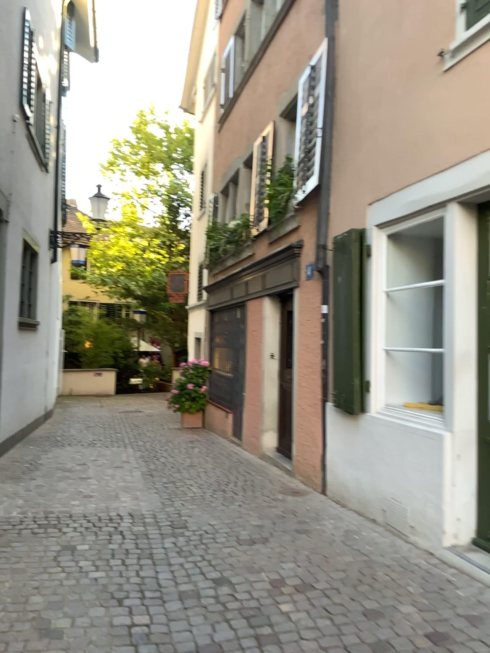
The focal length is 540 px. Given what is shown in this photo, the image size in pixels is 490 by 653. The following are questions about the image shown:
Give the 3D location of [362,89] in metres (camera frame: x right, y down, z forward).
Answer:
(1.00, -1.95, 4.59)

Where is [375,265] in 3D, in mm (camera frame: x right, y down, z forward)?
(1063, -438, 4395)

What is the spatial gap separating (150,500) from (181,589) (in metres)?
1.81

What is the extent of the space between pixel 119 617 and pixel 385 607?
1338 mm

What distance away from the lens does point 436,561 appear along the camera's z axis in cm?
335

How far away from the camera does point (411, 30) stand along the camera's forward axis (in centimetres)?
399

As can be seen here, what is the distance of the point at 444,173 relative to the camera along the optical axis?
3541 mm

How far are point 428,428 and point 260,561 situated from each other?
1408 millimetres

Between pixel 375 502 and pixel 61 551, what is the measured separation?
2272mm

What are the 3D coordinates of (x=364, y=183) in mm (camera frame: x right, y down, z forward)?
(995, -1116, 4461)

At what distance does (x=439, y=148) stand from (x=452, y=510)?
2371 mm

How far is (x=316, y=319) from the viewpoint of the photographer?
4.99 metres

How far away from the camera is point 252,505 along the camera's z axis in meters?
4.61

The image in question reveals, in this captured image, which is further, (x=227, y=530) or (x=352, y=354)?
(x=352, y=354)

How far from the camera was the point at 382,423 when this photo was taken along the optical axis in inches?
163

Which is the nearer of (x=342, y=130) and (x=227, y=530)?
(x=227, y=530)

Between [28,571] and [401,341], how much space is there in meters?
3.13

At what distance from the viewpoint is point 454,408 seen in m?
3.47

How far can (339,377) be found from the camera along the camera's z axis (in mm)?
4715

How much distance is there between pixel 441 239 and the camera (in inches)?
165
